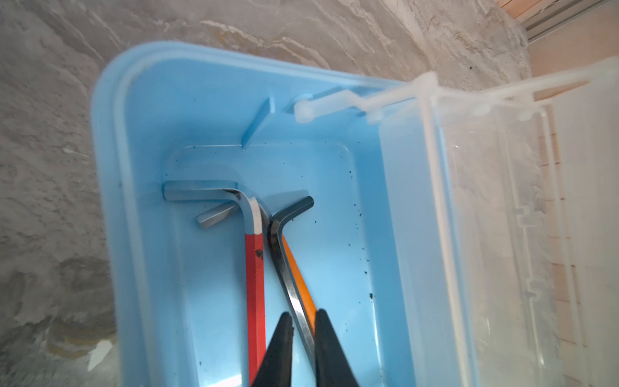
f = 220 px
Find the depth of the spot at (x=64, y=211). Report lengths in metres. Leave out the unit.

0.104

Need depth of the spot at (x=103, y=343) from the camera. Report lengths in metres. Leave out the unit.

0.107

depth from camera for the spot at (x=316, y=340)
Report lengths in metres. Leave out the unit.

0.077

